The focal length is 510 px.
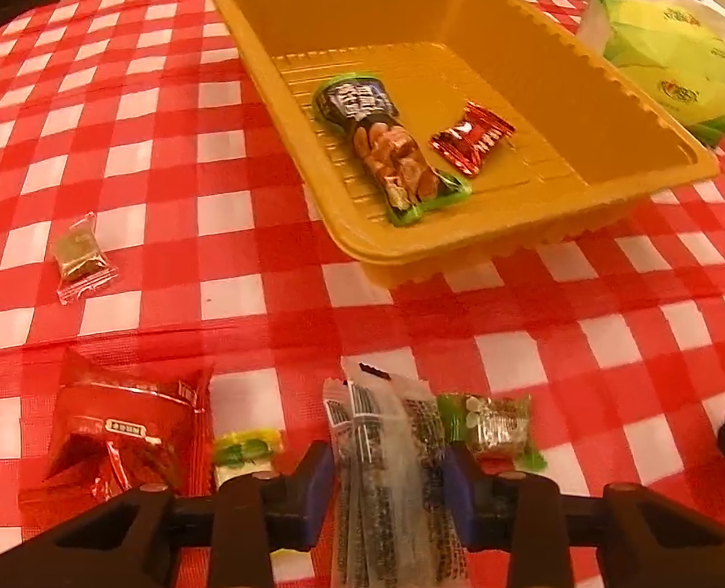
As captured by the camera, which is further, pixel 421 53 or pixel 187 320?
pixel 421 53

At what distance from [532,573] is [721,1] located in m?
0.54

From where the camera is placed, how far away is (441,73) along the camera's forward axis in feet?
1.16

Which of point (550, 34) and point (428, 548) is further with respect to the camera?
point (550, 34)

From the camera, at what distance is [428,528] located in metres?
0.13

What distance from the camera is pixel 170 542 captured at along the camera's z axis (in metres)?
0.08

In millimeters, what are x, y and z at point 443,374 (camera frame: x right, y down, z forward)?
(33, 32, 205)

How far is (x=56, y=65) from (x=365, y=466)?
401mm

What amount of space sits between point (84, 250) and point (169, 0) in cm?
32.9

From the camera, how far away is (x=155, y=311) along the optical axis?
0.21 m

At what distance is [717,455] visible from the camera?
19.2 cm

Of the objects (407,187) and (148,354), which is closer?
(148,354)

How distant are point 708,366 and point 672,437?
5.4cm

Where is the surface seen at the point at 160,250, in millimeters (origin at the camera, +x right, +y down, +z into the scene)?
(-96, -22, 231)

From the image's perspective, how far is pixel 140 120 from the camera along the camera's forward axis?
291 mm

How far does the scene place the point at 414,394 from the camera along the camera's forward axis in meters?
0.16

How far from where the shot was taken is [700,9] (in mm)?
297
